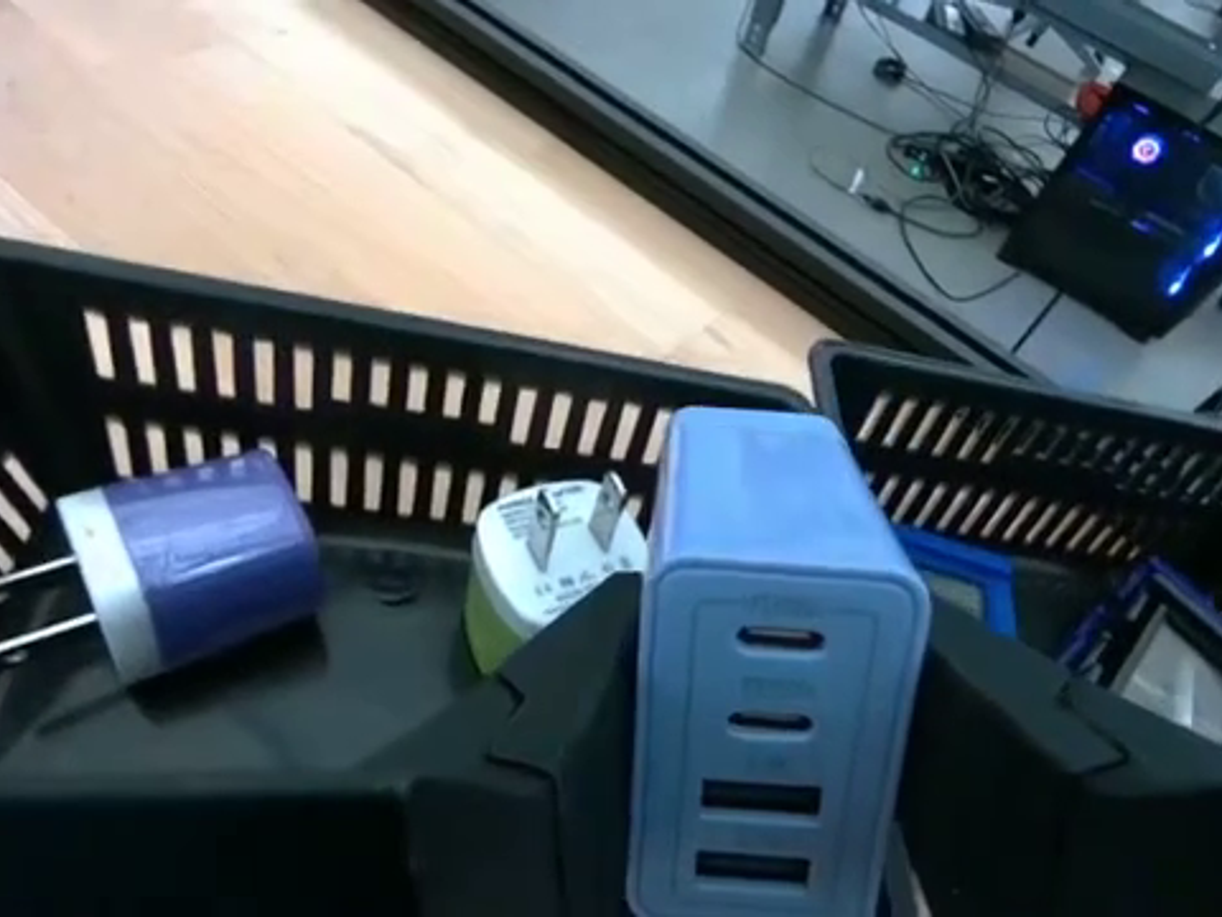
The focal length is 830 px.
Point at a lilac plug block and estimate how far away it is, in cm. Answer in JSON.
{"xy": [194, 566], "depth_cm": 14.7}
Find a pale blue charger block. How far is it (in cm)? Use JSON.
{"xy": [777, 597], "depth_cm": 7.6}
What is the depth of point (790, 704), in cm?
7.9
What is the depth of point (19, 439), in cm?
15.9
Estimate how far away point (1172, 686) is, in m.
0.192
